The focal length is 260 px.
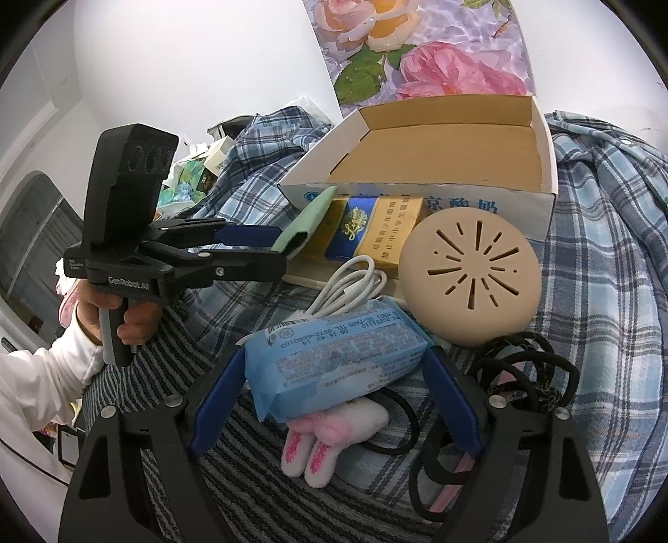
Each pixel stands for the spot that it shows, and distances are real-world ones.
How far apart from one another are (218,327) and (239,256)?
3.59 inches

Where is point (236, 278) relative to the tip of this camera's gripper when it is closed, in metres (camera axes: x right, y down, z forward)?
(-0.058, -0.037, 0.014)

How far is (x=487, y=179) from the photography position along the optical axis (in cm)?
17.5

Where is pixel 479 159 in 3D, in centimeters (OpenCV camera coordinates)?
(13.6, -11.3, 19.3)

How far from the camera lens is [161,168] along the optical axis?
0.523 feet

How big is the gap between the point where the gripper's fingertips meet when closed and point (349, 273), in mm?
54

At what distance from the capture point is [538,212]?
110mm

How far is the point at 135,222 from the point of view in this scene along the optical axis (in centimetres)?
14.4

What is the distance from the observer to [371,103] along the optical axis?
314 mm

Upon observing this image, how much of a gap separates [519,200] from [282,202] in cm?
26.7

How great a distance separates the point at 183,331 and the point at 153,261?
11.7 cm

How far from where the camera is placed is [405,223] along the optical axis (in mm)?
150

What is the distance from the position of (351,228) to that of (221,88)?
67.2 cm

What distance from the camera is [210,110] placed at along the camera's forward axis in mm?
604

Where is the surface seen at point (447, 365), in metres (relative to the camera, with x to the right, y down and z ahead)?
(0.043, 0.032, 0.087)

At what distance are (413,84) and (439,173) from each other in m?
0.166

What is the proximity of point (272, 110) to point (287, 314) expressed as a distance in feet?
1.801

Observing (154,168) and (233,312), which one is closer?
(154,168)

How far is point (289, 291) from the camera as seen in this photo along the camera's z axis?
19.8 centimetres

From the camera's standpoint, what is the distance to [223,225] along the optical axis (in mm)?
207

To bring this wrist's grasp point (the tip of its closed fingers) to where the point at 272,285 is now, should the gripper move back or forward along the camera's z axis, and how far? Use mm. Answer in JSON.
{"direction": "forward", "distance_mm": 82}

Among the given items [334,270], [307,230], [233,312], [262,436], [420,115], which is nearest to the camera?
[262,436]

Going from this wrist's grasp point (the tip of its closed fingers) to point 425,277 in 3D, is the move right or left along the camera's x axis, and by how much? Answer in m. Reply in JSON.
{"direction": "right", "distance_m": 0.043}

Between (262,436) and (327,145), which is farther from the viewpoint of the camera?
(327,145)

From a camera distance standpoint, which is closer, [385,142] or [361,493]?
[361,493]

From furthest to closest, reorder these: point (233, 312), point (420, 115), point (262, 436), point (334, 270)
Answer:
1. point (420, 115)
2. point (233, 312)
3. point (334, 270)
4. point (262, 436)

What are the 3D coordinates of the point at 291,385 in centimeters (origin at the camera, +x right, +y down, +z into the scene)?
(-1.5, 3.6, 8.2)
